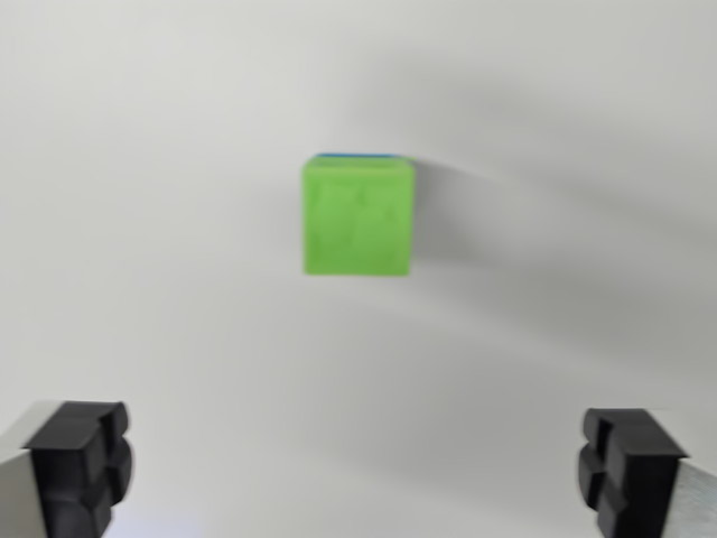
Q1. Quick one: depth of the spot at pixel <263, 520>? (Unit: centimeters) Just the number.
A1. 44.9

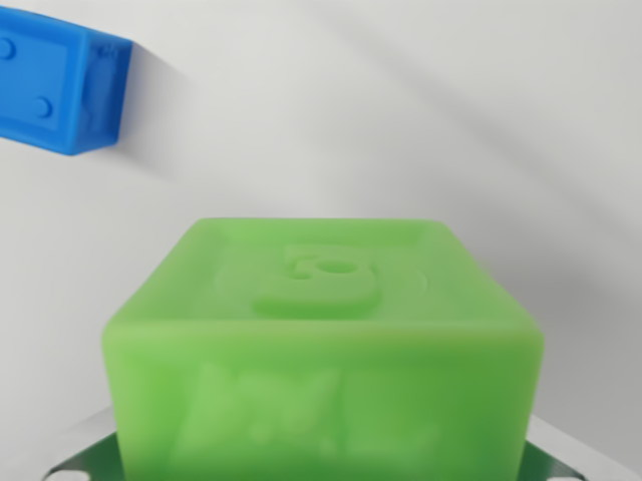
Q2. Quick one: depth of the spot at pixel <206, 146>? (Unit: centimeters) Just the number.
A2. 27.2

